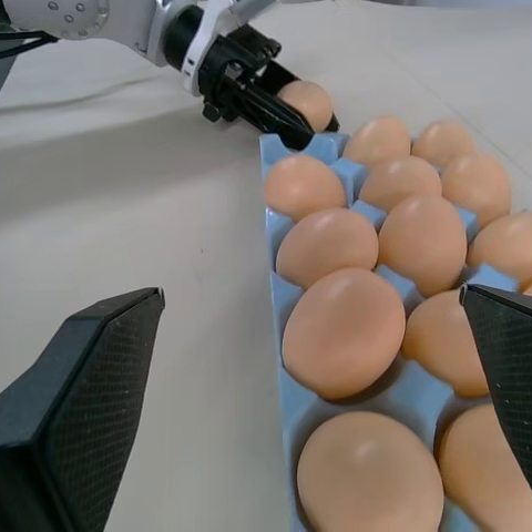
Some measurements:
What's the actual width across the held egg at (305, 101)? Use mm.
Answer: 38 mm.
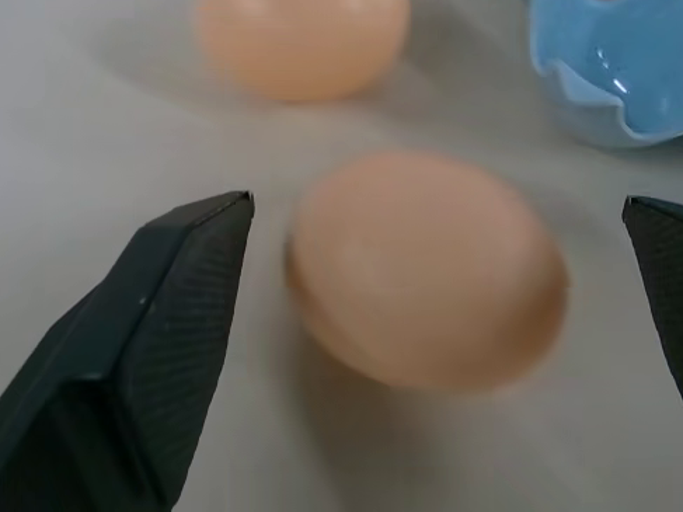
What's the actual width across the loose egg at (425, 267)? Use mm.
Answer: 46 mm.
